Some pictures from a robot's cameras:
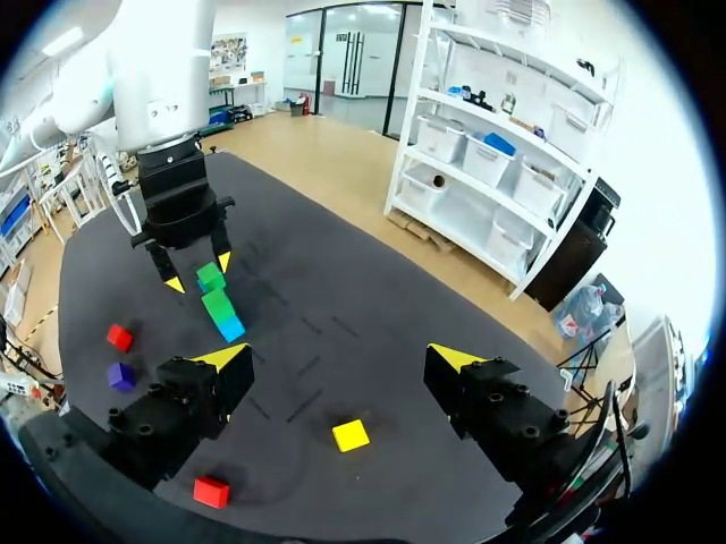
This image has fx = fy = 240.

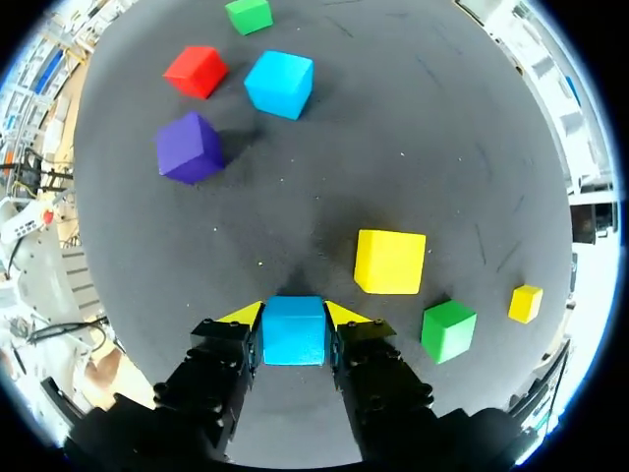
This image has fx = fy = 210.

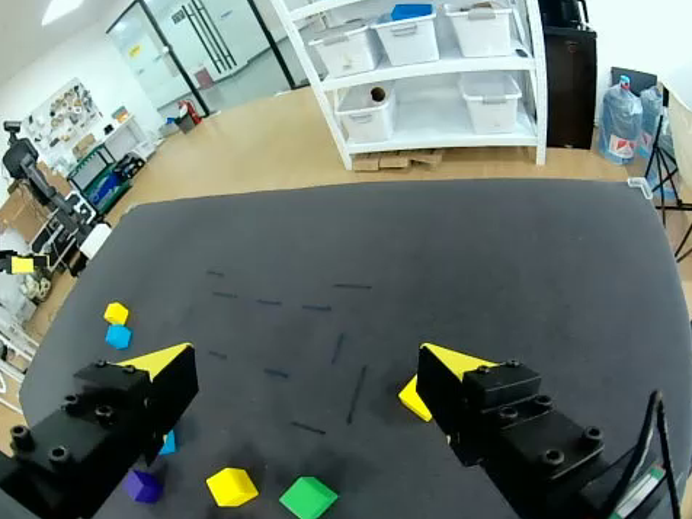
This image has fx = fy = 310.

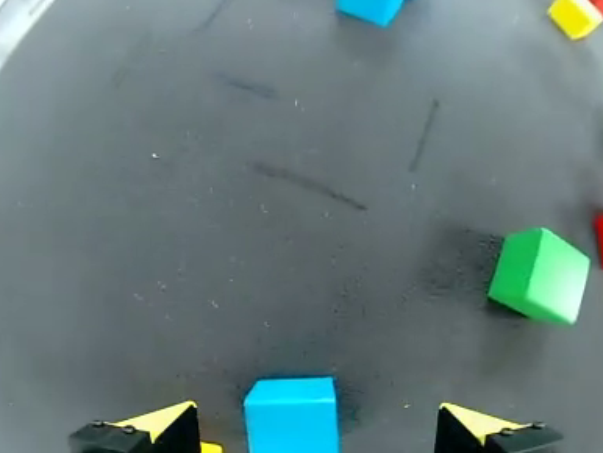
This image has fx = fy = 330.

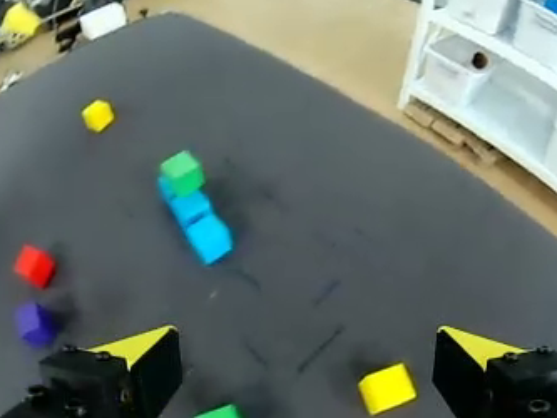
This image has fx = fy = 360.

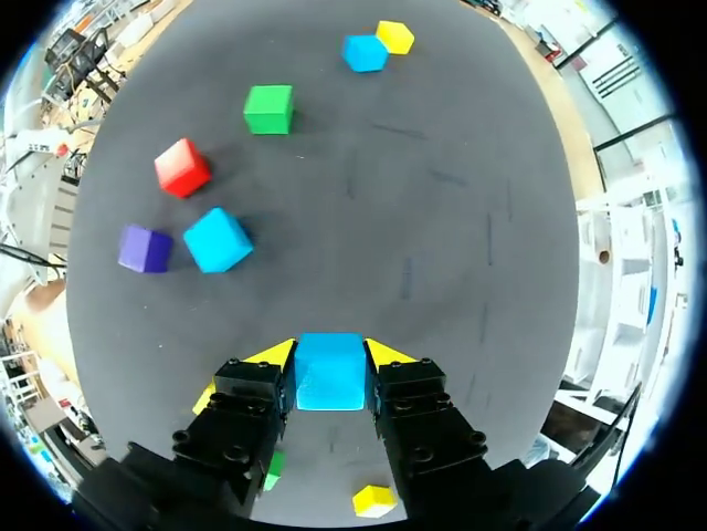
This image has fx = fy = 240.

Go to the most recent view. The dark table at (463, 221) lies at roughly 172 mm from the camera.
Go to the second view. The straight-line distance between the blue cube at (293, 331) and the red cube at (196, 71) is 161 mm.
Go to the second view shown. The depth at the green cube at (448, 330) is 90 mm.
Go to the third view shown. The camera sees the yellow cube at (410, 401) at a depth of 220 mm.
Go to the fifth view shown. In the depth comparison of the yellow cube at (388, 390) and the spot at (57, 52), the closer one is the yellow cube at (388, 390).
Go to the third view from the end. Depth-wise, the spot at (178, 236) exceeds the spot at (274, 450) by 45 mm.
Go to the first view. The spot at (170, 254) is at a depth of 378 mm.
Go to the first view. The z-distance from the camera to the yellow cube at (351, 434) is 204 mm.
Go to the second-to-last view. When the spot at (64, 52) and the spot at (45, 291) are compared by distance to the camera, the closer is the spot at (45, 291).
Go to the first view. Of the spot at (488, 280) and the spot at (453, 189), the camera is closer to the spot at (488, 280).
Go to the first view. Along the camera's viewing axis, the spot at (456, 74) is 1156 mm out.
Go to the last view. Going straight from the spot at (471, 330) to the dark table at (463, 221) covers 92 mm.
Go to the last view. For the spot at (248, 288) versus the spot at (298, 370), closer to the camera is the spot at (298, 370).
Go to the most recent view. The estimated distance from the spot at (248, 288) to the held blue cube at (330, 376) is 97 mm.
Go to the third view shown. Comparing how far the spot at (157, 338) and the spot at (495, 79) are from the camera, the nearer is the spot at (157, 338).
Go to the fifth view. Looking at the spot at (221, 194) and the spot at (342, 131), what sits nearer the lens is the spot at (221, 194).
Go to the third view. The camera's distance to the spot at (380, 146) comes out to 1572 mm.
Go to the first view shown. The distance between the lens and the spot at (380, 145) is 2806 mm.
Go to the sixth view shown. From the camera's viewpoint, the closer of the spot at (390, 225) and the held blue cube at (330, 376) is the held blue cube at (330, 376).
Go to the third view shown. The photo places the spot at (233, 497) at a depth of 196 mm.
